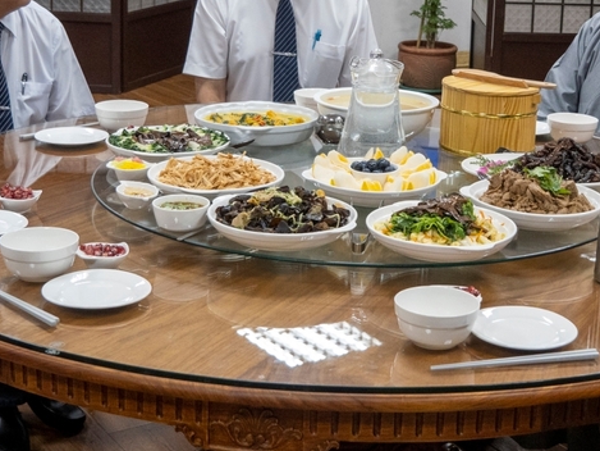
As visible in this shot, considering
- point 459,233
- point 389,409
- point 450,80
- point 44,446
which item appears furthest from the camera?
point 44,446

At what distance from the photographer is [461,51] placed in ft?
28.4

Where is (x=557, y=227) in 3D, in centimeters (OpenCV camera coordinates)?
(45, 0, 204)

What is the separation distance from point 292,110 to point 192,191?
693 mm

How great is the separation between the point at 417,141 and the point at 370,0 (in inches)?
205

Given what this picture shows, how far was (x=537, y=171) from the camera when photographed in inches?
83.7

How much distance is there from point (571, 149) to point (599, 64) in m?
0.99

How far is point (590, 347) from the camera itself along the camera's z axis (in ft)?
5.43

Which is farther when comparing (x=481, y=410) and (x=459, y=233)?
(x=459, y=233)

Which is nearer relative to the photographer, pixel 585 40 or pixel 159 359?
pixel 159 359

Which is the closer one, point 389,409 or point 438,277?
point 389,409

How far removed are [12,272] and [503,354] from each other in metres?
0.81

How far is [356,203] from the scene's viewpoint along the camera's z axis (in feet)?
7.10

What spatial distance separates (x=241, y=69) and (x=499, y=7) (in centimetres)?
374

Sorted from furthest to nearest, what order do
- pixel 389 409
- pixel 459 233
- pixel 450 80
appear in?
pixel 450 80 → pixel 459 233 → pixel 389 409

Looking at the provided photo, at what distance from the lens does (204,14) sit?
349 centimetres

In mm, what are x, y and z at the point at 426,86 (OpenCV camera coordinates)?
(810, -888, 7431)

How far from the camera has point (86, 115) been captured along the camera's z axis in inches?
123

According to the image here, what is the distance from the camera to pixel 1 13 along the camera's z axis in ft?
9.71

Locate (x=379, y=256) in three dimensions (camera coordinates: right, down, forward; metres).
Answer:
(0.13, 0.05, 1.94)

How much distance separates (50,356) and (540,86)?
54.5 inches

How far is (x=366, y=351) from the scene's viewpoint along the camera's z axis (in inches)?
64.9

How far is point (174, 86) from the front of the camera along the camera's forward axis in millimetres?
7300
